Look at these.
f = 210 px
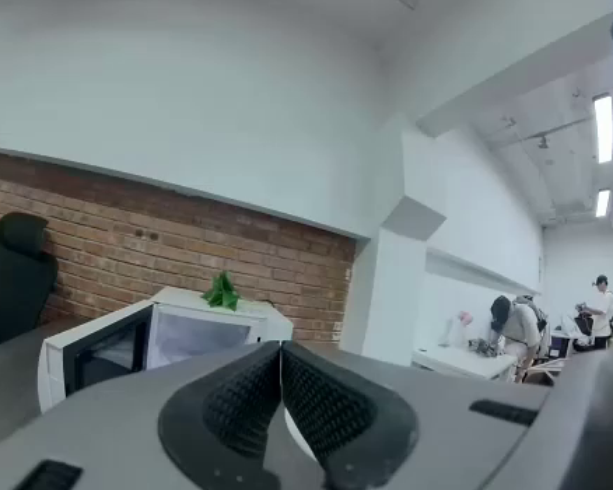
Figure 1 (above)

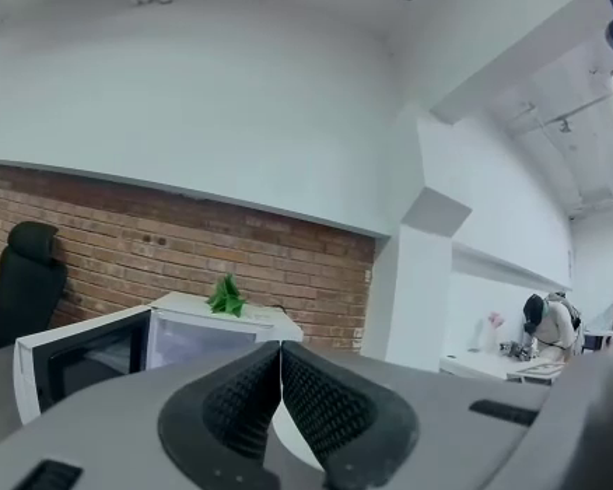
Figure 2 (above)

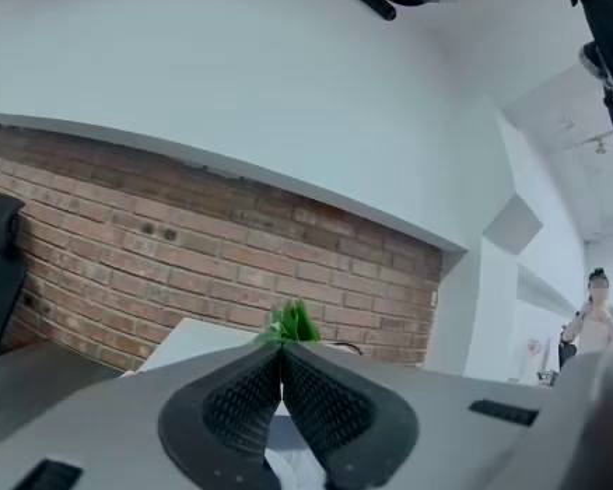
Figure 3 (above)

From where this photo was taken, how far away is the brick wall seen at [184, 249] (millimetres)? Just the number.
543
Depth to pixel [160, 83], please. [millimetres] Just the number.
434
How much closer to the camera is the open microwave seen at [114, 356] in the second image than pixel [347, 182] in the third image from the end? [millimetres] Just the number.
797
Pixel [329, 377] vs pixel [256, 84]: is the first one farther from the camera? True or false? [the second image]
False
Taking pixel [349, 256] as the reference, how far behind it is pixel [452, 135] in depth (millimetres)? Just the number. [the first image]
537
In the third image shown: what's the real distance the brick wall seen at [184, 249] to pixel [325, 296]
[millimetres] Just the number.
459
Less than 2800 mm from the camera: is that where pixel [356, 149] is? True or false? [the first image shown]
True
